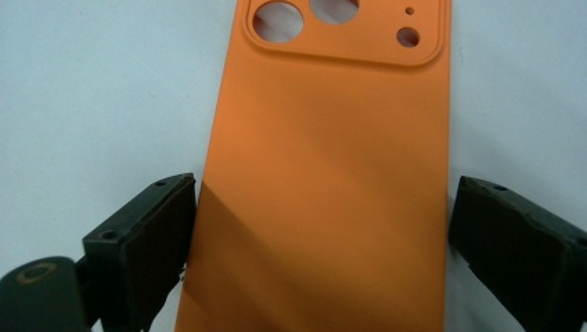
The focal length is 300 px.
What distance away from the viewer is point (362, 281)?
0.078m

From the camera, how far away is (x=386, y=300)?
0.253 ft

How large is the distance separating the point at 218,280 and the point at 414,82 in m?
0.078

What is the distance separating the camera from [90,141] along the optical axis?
0.108 meters

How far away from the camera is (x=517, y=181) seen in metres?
0.099

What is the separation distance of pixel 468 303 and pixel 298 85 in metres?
0.085

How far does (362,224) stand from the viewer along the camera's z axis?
0.081m

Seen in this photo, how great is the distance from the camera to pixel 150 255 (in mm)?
62

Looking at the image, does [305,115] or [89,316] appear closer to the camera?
[89,316]

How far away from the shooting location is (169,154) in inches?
4.16

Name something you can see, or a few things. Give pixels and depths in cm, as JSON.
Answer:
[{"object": "orange phone case", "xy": [326, 180], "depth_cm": 8.3}]

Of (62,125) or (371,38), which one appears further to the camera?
(62,125)

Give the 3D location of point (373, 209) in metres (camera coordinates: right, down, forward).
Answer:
(0.021, 0.012, 0.081)

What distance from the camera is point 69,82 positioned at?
0.113m

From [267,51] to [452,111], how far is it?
0.219ft

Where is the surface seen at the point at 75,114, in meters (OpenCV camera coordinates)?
(-0.081, -0.019, 0.110)

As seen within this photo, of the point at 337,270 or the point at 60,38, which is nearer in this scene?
the point at 337,270

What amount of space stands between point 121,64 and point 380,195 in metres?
0.106
